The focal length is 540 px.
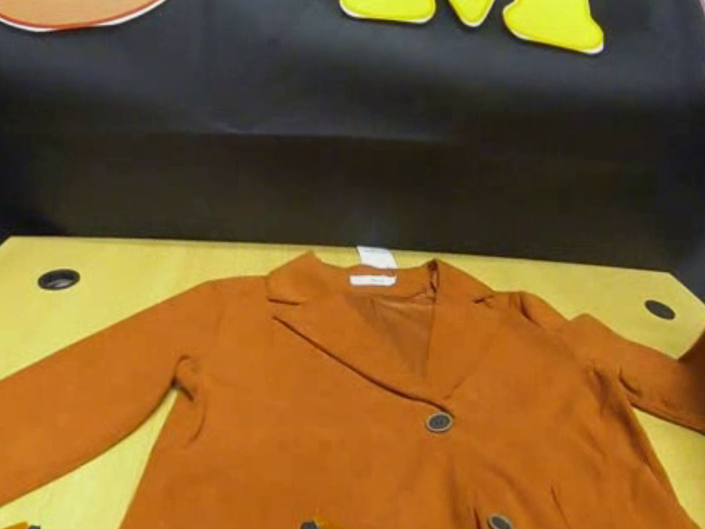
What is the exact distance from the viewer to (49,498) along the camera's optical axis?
274mm

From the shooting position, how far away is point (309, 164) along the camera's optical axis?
0.636 meters

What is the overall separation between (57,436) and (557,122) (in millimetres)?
690

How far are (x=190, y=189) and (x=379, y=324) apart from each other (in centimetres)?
30.2

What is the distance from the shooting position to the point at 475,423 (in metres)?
0.410

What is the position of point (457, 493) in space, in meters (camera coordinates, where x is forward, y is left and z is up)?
(0.332, -0.082, -0.170)

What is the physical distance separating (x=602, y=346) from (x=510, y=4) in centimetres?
45.1

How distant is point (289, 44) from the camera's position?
56.3cm

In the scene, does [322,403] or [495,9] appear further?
[495,9]

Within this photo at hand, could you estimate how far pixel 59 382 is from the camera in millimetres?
382

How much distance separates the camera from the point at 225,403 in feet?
1.315

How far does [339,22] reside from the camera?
561mm

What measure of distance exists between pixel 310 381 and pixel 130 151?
1.265 ft

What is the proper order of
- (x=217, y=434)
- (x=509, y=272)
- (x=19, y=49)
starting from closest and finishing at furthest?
(x=217, y=434), (x=19, y=49), (x=509, y=272)

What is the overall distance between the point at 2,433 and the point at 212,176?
1.392ft

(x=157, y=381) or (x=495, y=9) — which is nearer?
(x=157, y=381)

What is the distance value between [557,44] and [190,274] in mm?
574

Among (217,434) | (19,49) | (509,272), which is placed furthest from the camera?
(509,272)

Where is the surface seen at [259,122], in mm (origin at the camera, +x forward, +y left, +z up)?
(599, 100, 189)

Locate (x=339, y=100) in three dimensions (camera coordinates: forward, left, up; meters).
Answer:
(0.599, 0.005, 0.214)

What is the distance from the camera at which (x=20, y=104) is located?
1.736ft

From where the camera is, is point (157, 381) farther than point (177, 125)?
No

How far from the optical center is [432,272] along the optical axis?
665mm
